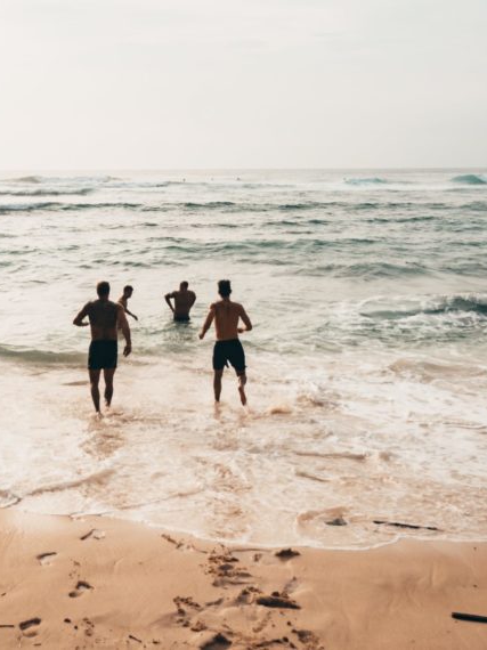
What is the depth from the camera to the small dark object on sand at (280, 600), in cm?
373.2
